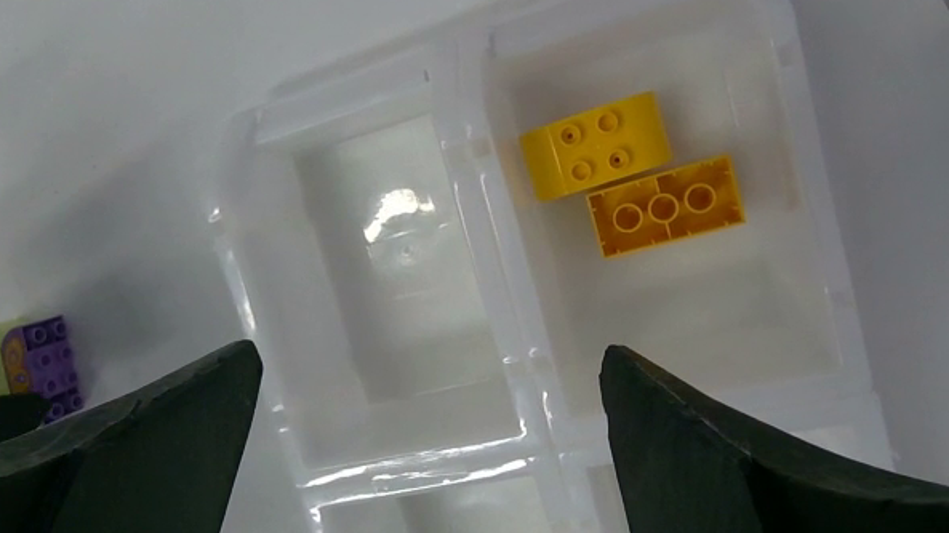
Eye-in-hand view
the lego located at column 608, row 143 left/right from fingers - right by 71 mm
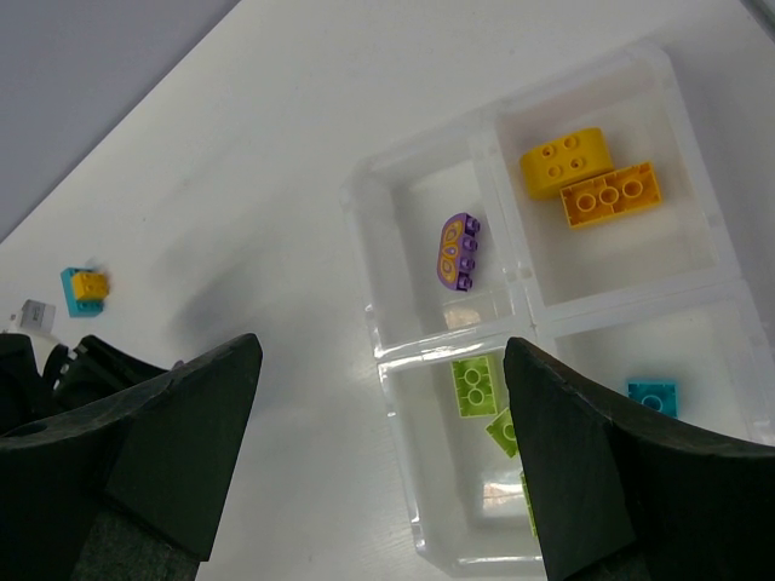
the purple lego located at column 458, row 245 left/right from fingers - right by 53 mm
